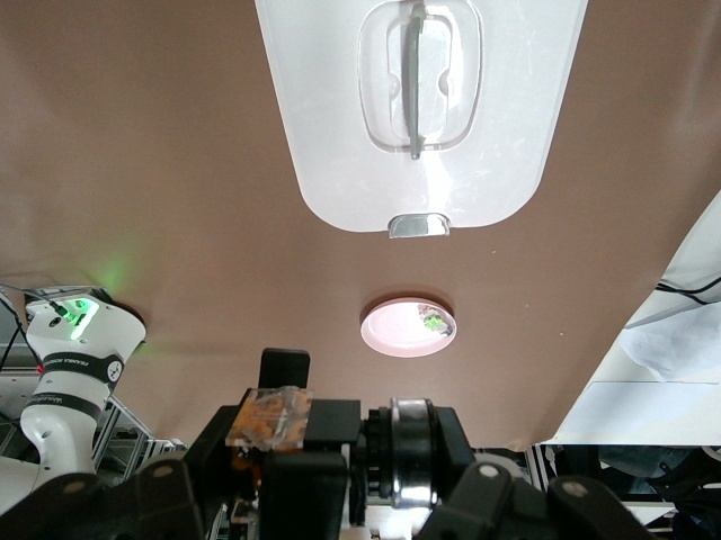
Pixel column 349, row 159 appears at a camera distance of 403 mm.
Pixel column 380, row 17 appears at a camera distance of 313 mm.
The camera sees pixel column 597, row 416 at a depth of 1163 mm.
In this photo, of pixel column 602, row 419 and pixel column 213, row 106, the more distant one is pixel column 602, row 419.
